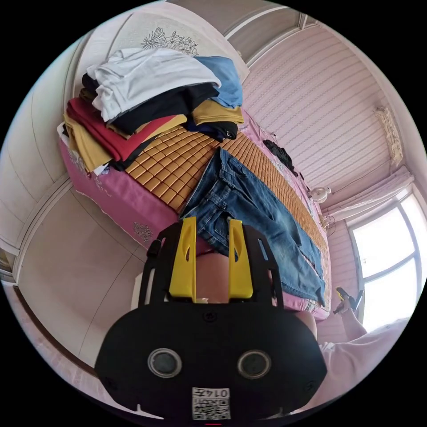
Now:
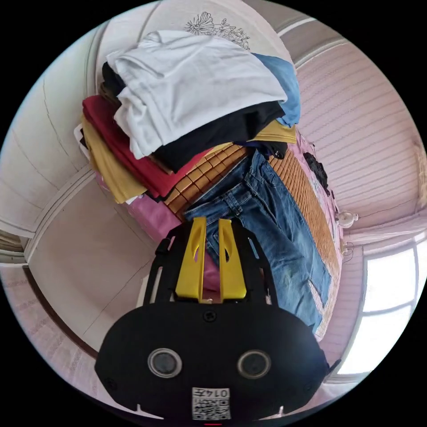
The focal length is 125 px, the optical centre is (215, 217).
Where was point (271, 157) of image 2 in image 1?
[226, 140]
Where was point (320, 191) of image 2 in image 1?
[287, 172]
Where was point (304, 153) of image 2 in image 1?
[263, 140]
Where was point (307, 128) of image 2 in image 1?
[265, 120]
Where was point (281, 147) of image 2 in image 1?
[230, 127]
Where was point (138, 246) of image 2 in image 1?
[115, 249]
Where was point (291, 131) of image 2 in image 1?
[236, 112]
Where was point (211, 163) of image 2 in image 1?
[167, 144]
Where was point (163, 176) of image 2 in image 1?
[123, 142]
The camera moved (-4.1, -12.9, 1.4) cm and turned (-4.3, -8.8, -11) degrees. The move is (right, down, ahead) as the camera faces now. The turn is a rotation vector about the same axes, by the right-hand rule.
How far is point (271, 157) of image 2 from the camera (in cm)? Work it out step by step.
In image 1: (226, 140)
Lens distortion: too large to triangulate
Depth by eye ≈ 50.8 cm
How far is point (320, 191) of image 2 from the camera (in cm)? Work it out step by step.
In image 1: (287, 172)
Lens distortion: too large to triangulate
Depth by eye ≈ 92.7 cm
